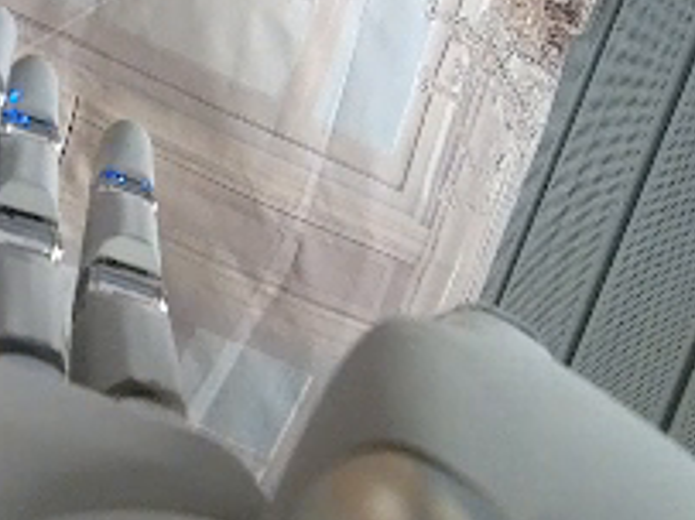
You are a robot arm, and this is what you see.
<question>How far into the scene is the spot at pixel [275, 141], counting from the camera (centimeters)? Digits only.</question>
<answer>63.4</answer>
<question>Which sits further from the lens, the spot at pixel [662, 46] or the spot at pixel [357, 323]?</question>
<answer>spot at pixel [662, 46]</answer>
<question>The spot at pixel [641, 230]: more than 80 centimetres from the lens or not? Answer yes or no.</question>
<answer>yes</answer>
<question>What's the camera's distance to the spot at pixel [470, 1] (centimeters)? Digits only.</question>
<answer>72.8</answer>
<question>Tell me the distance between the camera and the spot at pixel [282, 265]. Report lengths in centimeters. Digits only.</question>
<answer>66.8</answer>
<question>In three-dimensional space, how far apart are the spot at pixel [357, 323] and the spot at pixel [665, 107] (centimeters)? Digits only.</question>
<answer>113.3</answer>
